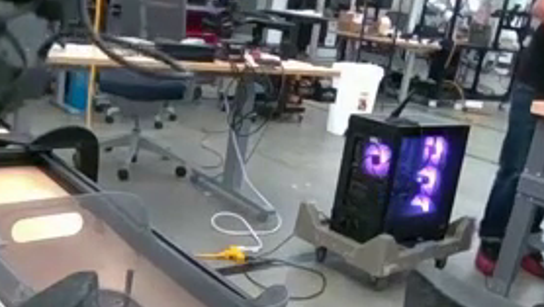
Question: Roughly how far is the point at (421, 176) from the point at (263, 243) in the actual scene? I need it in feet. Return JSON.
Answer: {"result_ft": 2}

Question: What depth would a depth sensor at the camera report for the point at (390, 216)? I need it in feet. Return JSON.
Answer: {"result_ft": 8}

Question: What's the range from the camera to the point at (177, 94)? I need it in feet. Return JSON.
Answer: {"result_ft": 10}

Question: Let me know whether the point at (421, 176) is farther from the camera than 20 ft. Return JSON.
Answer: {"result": false}

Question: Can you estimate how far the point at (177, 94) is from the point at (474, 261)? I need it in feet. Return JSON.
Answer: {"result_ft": 5}

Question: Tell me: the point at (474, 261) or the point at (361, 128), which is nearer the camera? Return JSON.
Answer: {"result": "point at (361, 128)"}

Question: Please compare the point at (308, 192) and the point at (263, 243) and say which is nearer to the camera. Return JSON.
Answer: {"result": "point at (263, 243)"}

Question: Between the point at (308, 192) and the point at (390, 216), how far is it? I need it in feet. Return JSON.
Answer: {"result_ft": 3}

